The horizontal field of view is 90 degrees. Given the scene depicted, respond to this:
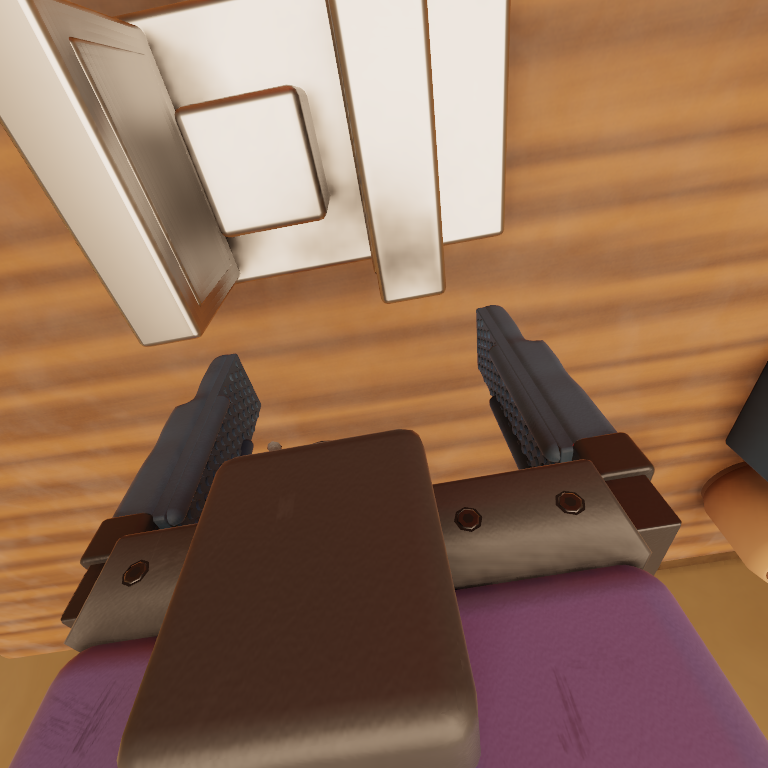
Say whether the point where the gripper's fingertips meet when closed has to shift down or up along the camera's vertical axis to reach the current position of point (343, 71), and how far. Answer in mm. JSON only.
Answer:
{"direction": "up", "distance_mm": 85}

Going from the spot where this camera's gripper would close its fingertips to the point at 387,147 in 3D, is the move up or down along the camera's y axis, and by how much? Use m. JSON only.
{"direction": "up", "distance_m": 0.069}

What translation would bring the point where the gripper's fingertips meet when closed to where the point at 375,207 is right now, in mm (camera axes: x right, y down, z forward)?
(6, -54, -19)

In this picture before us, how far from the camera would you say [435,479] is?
0.38 meters

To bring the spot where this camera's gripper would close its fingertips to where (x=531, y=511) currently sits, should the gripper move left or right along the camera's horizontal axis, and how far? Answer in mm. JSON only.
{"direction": "right", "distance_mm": 35}

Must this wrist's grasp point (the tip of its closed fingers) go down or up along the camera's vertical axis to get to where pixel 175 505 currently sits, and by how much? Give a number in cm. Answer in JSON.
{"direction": "down", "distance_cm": 4.0}

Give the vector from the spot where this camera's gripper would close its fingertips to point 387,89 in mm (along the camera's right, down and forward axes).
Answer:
(10, -81, -39)

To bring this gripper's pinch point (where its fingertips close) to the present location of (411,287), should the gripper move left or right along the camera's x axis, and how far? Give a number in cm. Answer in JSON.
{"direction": "right", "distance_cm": 2.1}

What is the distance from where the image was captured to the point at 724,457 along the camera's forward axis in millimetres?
392

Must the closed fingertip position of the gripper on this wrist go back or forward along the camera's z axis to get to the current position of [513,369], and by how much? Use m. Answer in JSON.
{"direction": "back", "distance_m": 0.044}

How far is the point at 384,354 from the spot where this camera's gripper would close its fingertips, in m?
0.13

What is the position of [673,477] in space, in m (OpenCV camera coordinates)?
(0.309, 0.100, 0.406)

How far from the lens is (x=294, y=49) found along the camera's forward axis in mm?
167

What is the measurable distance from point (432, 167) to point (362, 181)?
2.5 cm

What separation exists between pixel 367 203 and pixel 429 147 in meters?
0.03

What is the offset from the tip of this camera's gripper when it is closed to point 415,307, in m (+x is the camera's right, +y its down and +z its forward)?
(0.031, -0.044, 0.111)

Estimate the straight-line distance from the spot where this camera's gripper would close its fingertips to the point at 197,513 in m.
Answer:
0.08

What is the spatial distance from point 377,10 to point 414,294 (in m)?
0.09

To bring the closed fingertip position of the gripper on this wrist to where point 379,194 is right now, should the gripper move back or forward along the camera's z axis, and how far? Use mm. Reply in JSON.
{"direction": "back", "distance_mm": 22}

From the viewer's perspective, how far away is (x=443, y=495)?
0.07 meters
